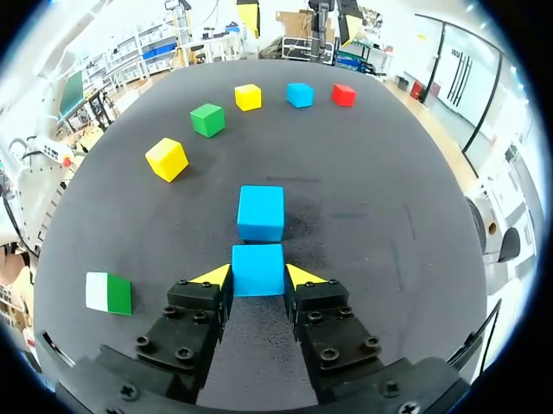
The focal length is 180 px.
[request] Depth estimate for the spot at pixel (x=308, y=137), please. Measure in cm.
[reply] Roughly 20.9 cm from the viewpoint.
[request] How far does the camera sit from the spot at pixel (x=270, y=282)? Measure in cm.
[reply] 9.2 cm, roughly.
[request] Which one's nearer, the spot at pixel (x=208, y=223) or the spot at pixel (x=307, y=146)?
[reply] The spot at pixel (x=208, y=223) is closer to the camera.
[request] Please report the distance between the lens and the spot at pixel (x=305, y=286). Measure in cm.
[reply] About 7.4 cm from the camera.
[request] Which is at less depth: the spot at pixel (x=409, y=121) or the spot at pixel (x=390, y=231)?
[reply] The spot at pixel (x=390, y=231) sits closer.
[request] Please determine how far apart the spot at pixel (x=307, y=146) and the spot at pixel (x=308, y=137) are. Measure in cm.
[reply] Somewhere around 1.8 cm.
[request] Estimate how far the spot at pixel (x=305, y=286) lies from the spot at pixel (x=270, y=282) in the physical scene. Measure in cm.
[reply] Best guess: 2.5 cm.
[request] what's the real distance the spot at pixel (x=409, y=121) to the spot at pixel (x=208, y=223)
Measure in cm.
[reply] About 41.7 cm apart.
